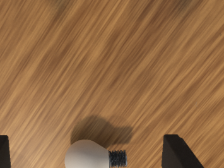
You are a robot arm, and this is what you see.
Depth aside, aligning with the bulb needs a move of 4 millimetres to the right and 42 millimetres down.
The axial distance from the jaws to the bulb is 55 millimetres.
